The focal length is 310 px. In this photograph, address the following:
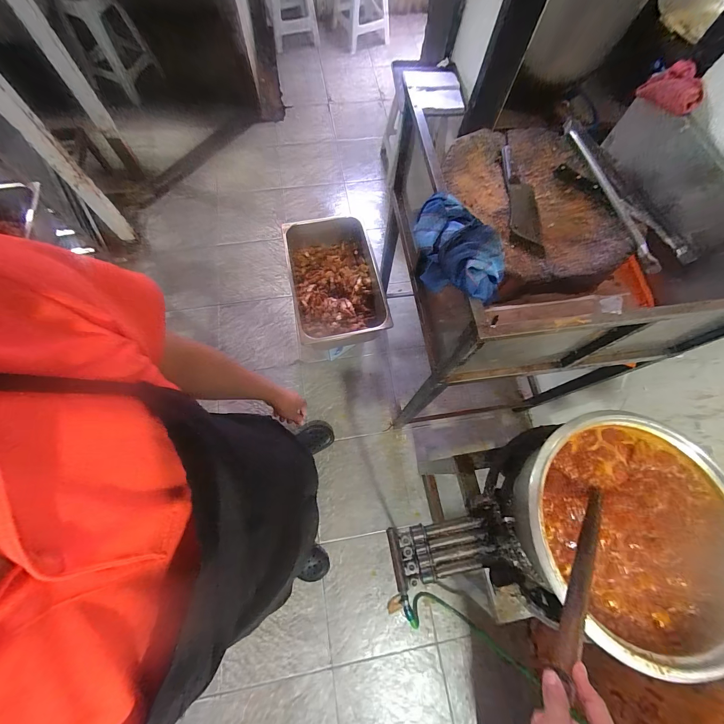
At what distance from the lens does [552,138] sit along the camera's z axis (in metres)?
0.880

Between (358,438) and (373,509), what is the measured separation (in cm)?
29.9

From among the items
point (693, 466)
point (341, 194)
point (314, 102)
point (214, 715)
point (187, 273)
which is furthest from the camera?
point (314, 102)

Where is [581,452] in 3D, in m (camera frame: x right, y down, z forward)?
(0.464, 0.191, 0.646)

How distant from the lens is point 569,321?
499 millimetres

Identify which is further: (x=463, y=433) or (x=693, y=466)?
(x=463, y=433)

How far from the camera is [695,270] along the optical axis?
2.297 ft

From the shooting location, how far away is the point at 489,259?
20.01 inches

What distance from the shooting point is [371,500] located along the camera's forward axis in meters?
1.309

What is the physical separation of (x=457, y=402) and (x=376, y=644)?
1.005 meters

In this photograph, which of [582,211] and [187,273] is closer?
[582,211]

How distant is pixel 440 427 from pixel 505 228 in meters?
0.902

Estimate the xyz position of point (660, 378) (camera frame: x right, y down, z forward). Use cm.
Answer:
(83.2, 4.5, 85.4)

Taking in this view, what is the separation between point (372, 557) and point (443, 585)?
0.925 ft

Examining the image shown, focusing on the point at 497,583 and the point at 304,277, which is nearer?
the point at 497,583

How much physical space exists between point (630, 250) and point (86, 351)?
1031 millimetres

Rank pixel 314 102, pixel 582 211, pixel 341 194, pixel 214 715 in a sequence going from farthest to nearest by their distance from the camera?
pixel 314 102
pixel 341 194
pixel 214 715
pixel 582 211

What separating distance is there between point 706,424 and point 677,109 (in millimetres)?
773

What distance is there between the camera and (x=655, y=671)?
49.2cm

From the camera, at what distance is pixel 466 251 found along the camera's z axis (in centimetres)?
50.2

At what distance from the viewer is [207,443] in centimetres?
25.9

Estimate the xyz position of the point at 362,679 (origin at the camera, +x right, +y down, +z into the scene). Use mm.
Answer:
(3, 1138, 1097)

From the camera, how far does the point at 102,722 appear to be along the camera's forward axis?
0.159 meters
